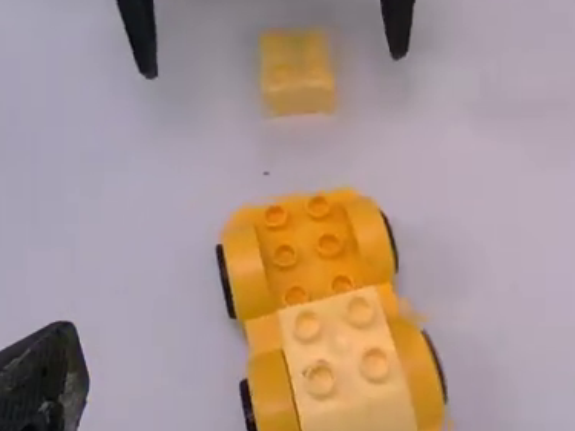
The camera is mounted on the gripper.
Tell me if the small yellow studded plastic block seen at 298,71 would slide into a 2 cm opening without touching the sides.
no
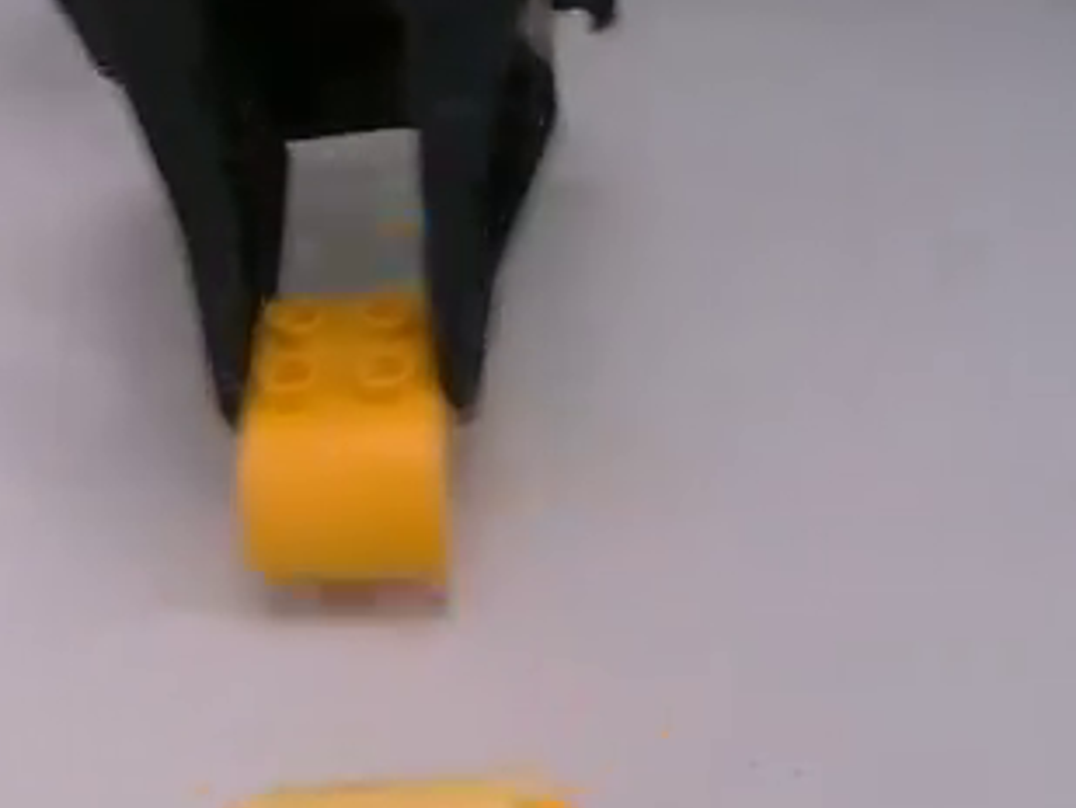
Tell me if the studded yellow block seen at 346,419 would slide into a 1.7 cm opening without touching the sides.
no
